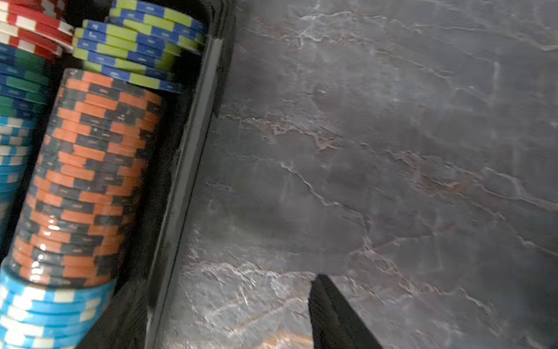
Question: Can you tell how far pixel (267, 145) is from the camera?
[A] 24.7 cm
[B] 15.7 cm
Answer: B

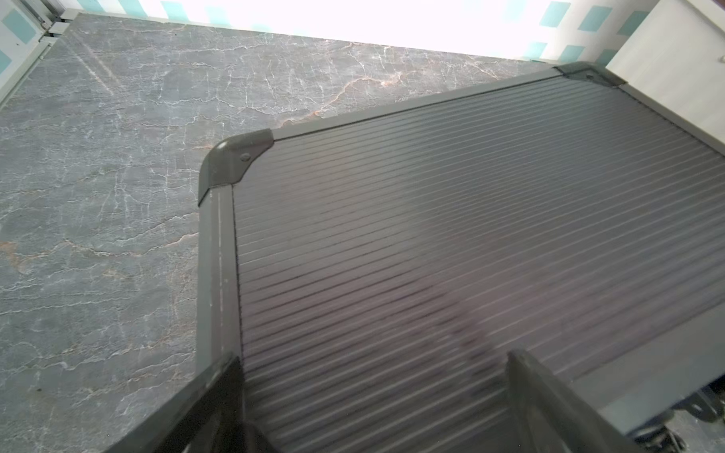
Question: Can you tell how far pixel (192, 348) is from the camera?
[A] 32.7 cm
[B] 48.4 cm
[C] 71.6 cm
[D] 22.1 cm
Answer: D

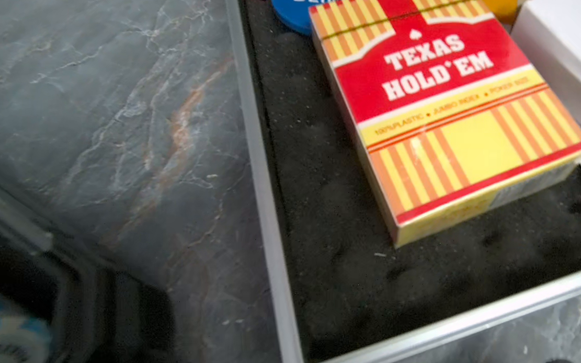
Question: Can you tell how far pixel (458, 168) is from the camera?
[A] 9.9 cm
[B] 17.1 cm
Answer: A

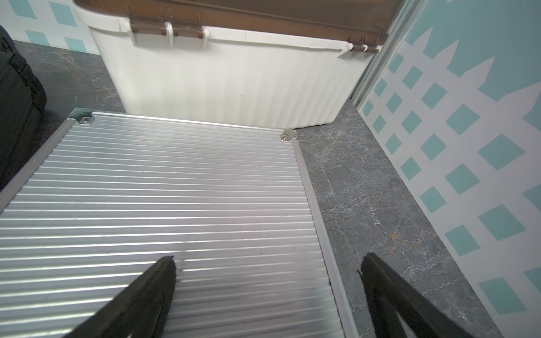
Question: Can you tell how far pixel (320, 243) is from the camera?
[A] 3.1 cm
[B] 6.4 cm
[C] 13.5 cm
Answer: C

